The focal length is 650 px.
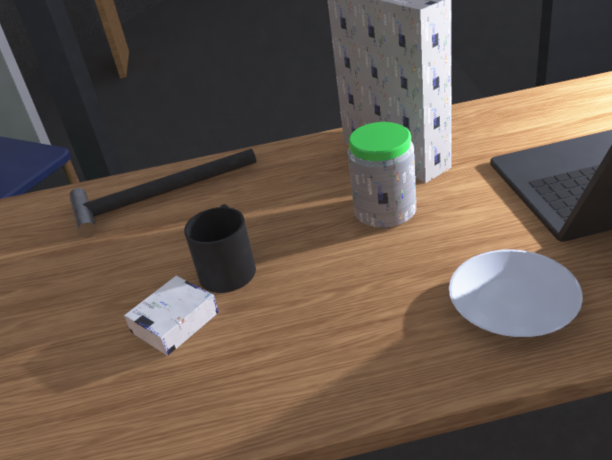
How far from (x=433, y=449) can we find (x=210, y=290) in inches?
34.08

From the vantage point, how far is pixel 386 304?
76.9 cm

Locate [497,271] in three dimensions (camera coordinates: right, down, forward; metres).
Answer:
(0.230, 0.049, 0.775)

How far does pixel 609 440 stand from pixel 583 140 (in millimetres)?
791

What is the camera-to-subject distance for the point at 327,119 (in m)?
2.814

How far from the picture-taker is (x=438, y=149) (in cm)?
94.5

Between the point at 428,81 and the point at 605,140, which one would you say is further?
the point at 605,140

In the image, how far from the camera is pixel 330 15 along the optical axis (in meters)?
0.957

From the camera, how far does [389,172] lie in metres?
0.827

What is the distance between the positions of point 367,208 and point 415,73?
0.193 metres

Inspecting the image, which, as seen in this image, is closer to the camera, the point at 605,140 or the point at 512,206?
the point at 512,206

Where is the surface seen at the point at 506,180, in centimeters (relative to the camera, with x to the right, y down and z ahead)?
(28.8, -7.1, 92.8)

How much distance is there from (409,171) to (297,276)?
0.655 feet

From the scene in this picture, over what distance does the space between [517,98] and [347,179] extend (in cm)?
37.0

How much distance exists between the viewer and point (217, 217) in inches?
33.22

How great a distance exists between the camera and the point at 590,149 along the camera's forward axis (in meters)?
0.951

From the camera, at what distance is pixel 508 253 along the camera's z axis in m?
0.780

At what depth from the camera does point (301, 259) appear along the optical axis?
857mm

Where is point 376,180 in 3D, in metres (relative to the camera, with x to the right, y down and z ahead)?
(0.090, -0.063, 0.835)

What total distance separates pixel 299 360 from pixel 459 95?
2.338 metres
